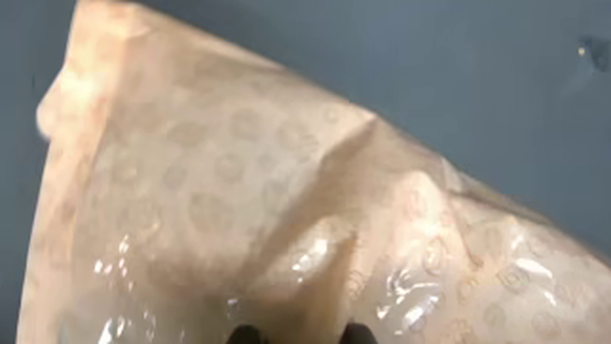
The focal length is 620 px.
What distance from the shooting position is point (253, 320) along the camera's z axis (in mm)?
103

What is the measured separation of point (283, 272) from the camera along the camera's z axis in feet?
0.341

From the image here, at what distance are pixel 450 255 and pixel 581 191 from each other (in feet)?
0.165

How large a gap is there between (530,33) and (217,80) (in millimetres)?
77

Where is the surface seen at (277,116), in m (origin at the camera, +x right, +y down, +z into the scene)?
(-0.005, -0.010, 0.112)

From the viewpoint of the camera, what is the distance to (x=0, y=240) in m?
0.136

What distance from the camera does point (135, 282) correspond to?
0.350 feet

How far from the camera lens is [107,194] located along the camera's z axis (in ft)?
0.361

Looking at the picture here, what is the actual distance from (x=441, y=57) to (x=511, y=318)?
0.061m

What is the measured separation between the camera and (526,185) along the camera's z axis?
0.470ft

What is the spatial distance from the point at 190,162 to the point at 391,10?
0.063m

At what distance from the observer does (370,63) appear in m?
0.142

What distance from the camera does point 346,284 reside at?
0.103 m

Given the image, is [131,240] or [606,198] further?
[606,198]

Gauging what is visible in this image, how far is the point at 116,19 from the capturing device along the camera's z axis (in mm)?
119

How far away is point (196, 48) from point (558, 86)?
0.278ft

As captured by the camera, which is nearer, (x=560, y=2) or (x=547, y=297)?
(x=547, y=297)

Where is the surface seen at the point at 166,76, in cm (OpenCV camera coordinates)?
(-2.6, -1.8, 11.5)

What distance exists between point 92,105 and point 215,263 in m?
0.038

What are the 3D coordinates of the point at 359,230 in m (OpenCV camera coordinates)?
(0.009, 0.010, 0.106)

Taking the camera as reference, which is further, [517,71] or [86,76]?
[517,71]
